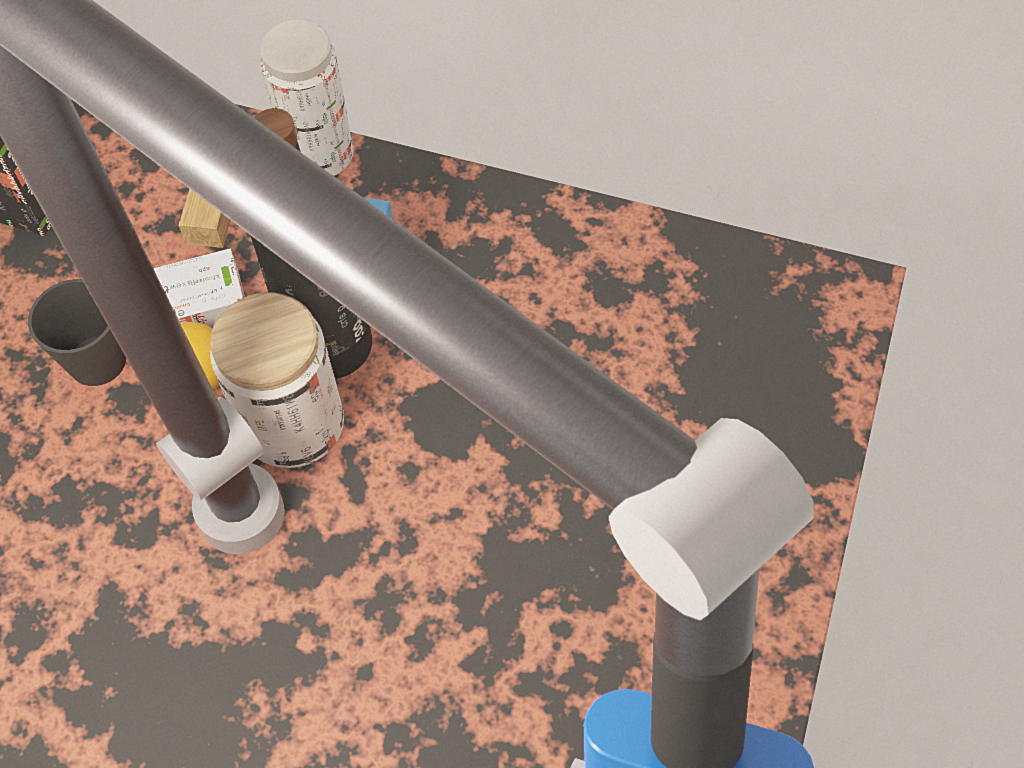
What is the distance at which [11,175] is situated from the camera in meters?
1.211

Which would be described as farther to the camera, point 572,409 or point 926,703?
point 926,703

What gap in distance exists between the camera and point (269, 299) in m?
1.079

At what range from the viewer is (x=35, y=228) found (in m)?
1.285

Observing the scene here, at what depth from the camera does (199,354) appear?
1.164m

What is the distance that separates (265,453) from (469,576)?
0.198 metres

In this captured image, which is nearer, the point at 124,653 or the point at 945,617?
the point at 124,653

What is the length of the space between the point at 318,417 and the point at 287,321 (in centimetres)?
9.2

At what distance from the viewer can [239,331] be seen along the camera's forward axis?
1065mm

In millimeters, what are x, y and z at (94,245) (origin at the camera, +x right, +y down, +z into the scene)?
(-243, -80, 804)

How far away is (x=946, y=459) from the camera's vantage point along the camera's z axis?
6.592 feet

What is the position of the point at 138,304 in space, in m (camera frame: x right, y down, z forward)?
(-0.232, -0.049, 0.858)

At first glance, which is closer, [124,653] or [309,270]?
[309,270]

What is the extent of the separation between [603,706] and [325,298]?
0.540 m

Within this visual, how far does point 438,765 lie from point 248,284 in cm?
47.3

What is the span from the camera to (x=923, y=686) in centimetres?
185.0

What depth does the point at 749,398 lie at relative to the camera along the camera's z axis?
1197 millimetres
